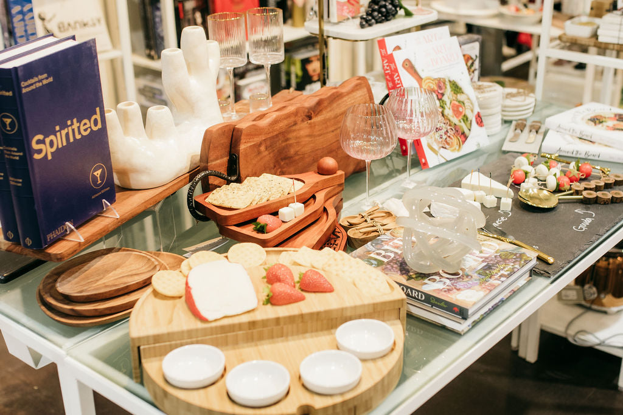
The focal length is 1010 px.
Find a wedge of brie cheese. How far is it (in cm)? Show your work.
Position in the image: (219, 290)
Edges: (186, 290), (255, 291)
Size in the image = sqrt((255 - 186)^2 + (291 - 290)^2) = 69 px
Actual size: about 9.3 cm
Distance = focal length * actual size / size in the image = 1010 * 9.3 / 69 = 136.1 cm
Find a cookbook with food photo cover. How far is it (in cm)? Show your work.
Position in the image: (449, 96)
Edges: (423, 45), (460, 155)
Size in the image = sqrt((460 - 423)^2 + (155 - 45)^2) = 116 px
Actual size: about 23.0 cm
Distance = focal length * actual size / size in the image = 1010 * 23.0 / 116 = 200.3 cm
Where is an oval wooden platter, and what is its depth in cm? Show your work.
Position in the image: (105, 274)
Edges: (56, 282), (159, 264)
Size in the image = sqrt((159 - 56)^2 + (282 - 264)^2) = 105 px
Actual size: about 15.4 cm
Distance = focal length * actual size / size in the image = 1010 * 15.4 / 105 = 148.1 cm
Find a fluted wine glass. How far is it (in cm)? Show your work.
Position in the image: (230, 47)
Edges: (226, 11), (236, 119)
Size in the image = sqrt((236 - 226)^2 + (119 - 11)^2) = 108 px
Actual size: about 19.6 cm
Distance = focal length * actual size / size in the image = 1010 * 19.6 / 108 = 183.3 cm
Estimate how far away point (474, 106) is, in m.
2.023
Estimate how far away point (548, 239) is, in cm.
163.8
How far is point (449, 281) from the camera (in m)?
1.465
